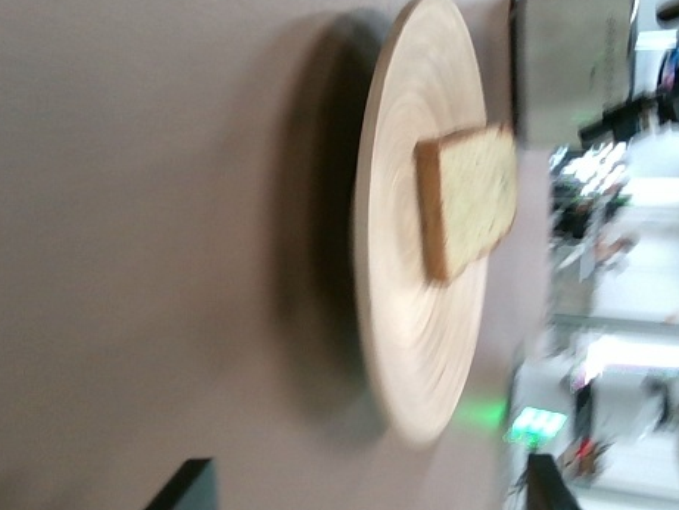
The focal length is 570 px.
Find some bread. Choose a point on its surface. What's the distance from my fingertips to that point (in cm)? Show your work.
Where the fingertips would meet: pixel (373, 471), depth: about 16.4 cm
Bread: pixel (466, 168), depth: about 41.7 cm
Forward = object depth - fingertip depth = 41.7 - 16.4 = 25.3 cm
Right of the fingertips: about 5.1 cm
Down from the fingertips: about -12.5 cm
Straight-line distance = sqrt(forward^2 + right^2 + down^2) = sqrt(25.3^2 + 5.1^2 + (-12.5)^2) = 28.7 cm
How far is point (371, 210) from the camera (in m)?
0.27
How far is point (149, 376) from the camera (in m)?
0.21
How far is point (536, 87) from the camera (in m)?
0.89
